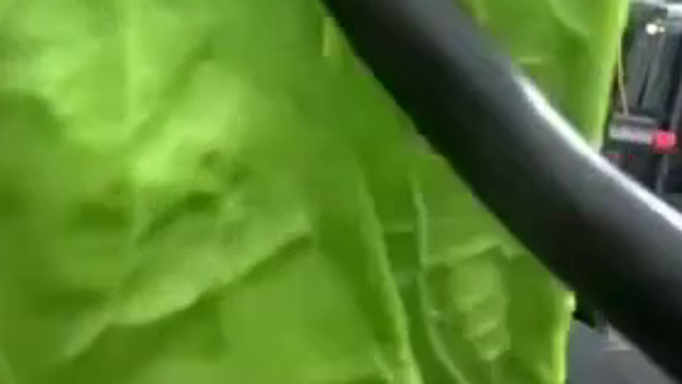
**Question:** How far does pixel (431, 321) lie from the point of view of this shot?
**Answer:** About 6.7 cm

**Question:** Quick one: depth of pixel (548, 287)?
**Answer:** About 6.6 cm

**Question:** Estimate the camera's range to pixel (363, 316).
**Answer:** About 6.2 cm

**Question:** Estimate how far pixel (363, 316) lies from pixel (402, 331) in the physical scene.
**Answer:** About 0.4 cm

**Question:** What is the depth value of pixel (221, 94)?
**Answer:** About 5.6 cm

